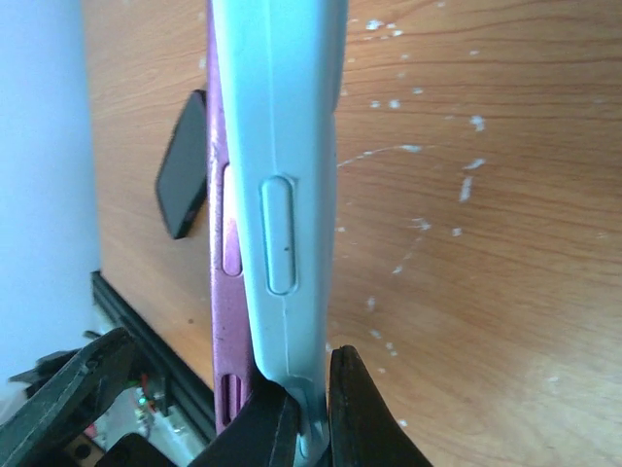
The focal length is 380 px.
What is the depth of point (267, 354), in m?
0.061
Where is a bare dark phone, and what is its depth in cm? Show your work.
Position in the image: (182, 175)
Edges: (179, 238), (183, 110)
Size in pixels = √((183 − 179)² + (238 − 110)²) = 128 px
True size ≈ 12.8 cm
Depth = focal length × true size ÷ size in pixels = 380 × 12.8 ÷ 128 = 38.0 cm
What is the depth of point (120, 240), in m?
0.589
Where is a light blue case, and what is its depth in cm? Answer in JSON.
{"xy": [282, 48], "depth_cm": 4.2}
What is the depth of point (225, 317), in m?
0.067
